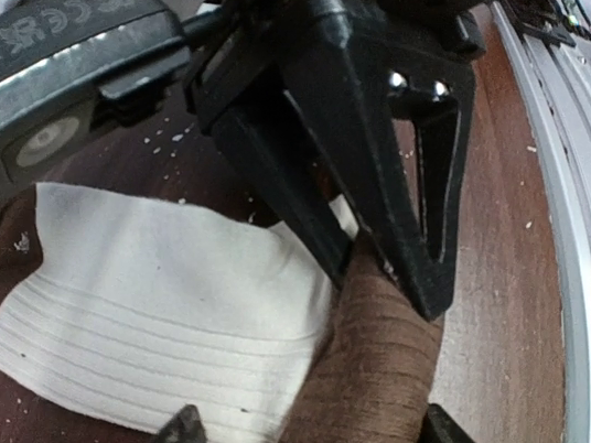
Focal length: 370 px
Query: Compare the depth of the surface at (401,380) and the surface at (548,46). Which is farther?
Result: The surface at (548,46).
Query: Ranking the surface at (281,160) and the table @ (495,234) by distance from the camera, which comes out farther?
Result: The table @ (495,234).
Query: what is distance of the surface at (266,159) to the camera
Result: About 10.4 cm.
